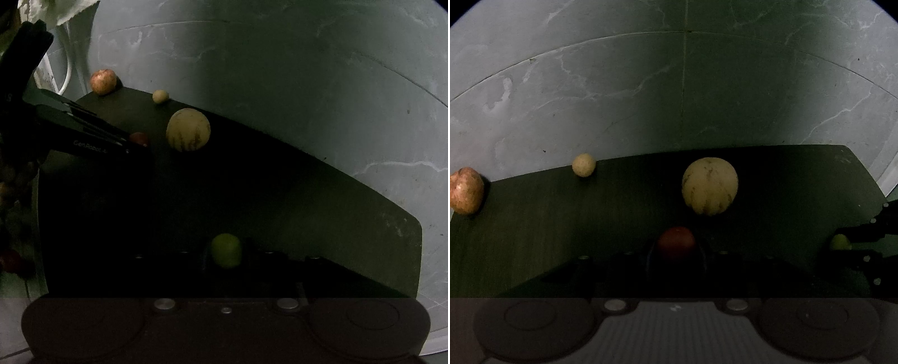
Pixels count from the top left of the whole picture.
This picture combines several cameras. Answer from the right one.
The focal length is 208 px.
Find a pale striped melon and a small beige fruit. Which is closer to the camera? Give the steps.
Pale striped melon: at (709, 185), depth ~ 16.5 cm
Small beige fruit: at (583, 165), depth ~ 20.7 cm
Compare the depths: 16.5 < 20.7
Answer: pale striped melon
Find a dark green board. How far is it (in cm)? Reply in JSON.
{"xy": [561, 224], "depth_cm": 18.5}
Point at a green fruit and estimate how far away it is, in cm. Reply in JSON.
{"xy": [839, 242], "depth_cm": 15.2}
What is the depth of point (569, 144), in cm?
21.5
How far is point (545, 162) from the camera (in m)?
0.225
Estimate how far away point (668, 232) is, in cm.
14.7
